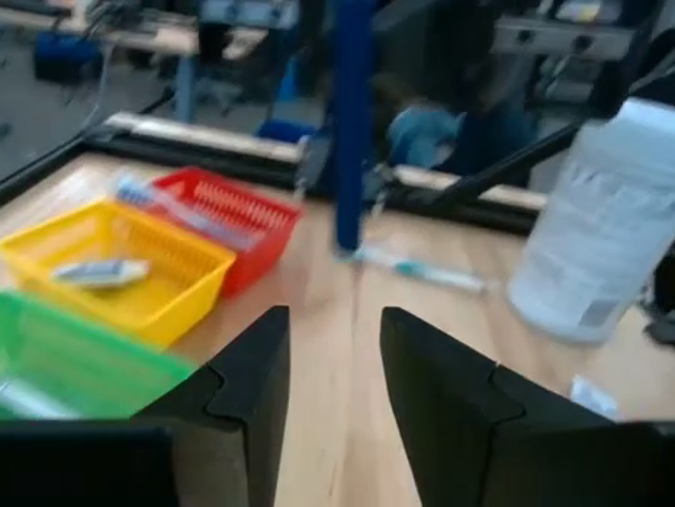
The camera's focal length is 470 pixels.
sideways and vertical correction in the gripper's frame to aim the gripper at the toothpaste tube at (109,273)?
left 16.9 cm, then down 9.9 cm

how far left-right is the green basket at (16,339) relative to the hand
left 20.2 cm

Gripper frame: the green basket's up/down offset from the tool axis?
down 11.1 cm

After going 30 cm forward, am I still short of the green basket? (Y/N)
N

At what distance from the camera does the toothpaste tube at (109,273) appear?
39.7 cm

